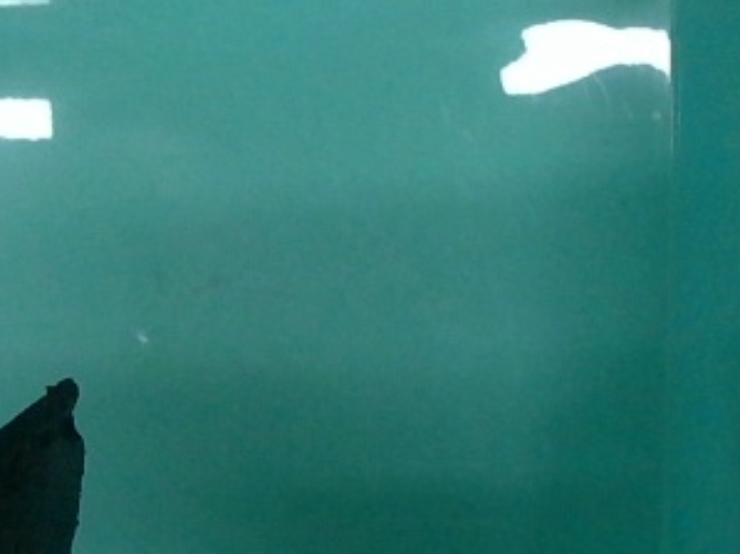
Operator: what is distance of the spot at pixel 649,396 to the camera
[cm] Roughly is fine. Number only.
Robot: 26
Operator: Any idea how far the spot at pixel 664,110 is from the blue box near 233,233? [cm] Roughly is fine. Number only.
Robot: 12
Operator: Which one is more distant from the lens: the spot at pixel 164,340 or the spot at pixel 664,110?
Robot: spot at pixel 164,340
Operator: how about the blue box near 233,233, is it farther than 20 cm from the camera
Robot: yes
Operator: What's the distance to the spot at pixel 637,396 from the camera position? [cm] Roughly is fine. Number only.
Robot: 26
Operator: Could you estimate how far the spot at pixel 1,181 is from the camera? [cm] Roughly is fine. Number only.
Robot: 30
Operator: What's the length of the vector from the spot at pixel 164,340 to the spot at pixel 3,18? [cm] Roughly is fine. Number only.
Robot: 11
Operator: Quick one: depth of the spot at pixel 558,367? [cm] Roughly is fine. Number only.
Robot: 27
